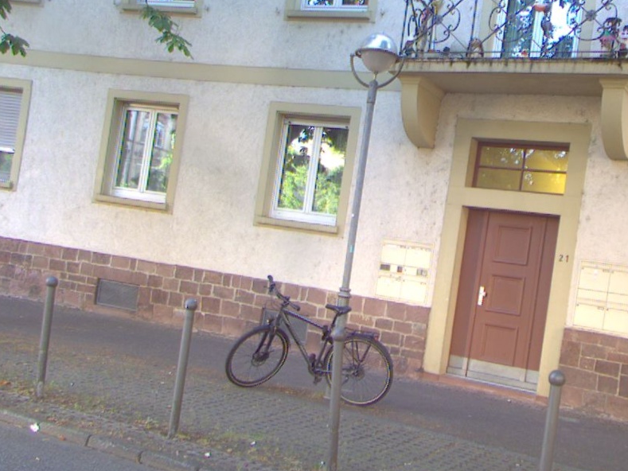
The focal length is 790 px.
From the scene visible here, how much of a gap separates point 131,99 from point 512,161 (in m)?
6.15

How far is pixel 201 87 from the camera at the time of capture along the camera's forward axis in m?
12.6

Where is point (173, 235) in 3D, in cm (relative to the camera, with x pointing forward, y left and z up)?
(1255, 217, -1)

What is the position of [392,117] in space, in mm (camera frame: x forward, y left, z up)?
(11019, -1113, 1590)

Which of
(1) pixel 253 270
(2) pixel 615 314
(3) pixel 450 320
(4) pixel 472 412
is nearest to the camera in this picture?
(4) pixel 472 412

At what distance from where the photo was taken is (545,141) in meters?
9.82

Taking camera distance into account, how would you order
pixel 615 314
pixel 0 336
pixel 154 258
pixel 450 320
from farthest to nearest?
pixel 154 258
pixel 450 320
pixel 0 336
pixel 615 314

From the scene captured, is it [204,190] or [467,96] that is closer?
[467,96]

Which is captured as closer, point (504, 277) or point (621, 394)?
point (621, 394)

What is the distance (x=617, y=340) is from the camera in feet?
29.5

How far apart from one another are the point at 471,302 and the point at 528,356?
1035 mm

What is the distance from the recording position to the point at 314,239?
11434mm

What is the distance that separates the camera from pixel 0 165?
1409 cm

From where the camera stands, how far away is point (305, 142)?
12473 mm

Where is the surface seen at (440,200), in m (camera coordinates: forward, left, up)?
(10.56, -1.72, 0.45)

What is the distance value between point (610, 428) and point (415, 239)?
355 cm

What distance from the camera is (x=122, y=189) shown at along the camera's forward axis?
13214 millimetres

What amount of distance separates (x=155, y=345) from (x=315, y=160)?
3.48m

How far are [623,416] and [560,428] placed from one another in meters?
1.21

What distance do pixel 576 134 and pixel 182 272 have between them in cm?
621

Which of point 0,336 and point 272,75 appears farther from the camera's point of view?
point 272,75

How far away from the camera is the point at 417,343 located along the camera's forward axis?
34.3ft

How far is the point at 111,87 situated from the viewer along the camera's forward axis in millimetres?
13250
